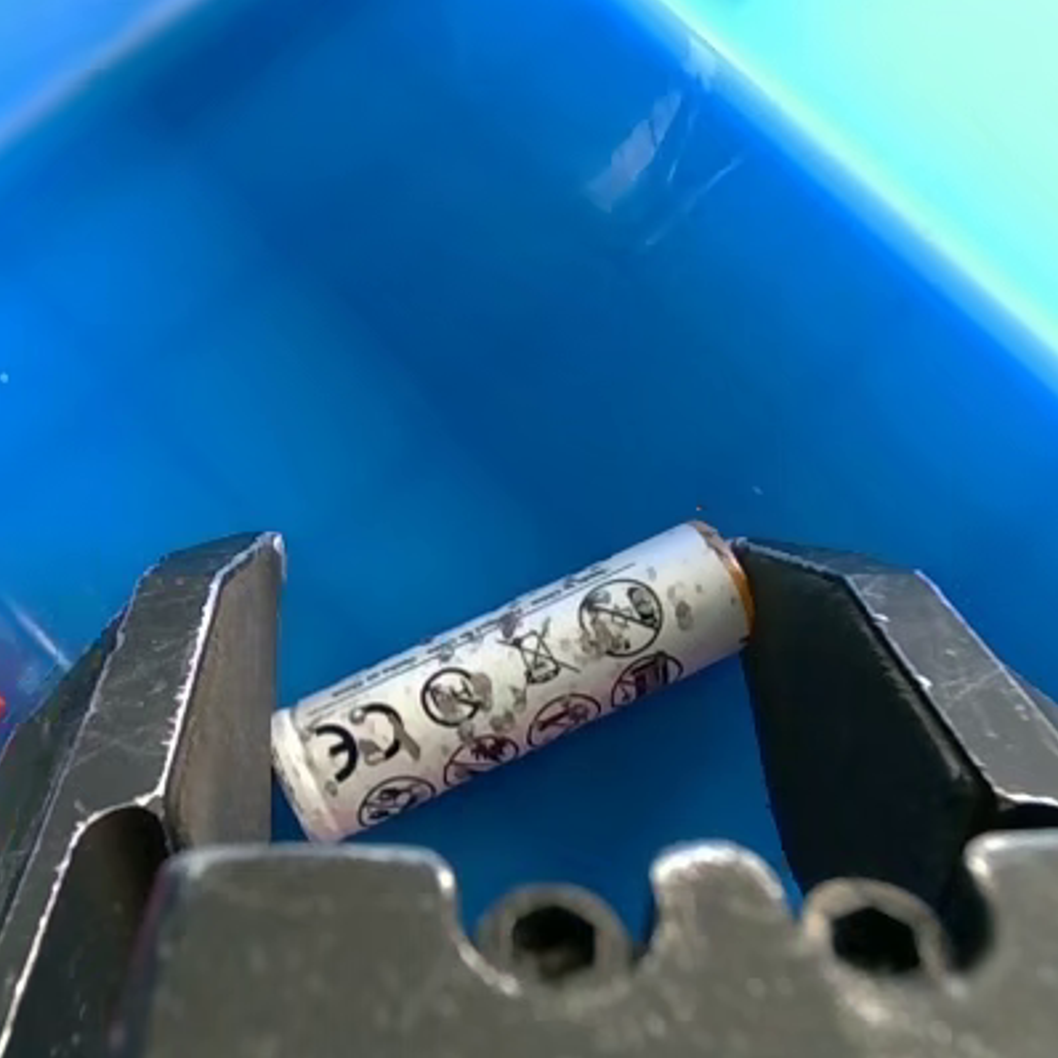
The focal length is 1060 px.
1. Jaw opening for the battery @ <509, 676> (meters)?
0.013 m.
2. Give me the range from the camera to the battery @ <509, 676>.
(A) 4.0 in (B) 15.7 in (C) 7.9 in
A
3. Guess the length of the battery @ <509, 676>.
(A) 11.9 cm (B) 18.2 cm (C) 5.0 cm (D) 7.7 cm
C
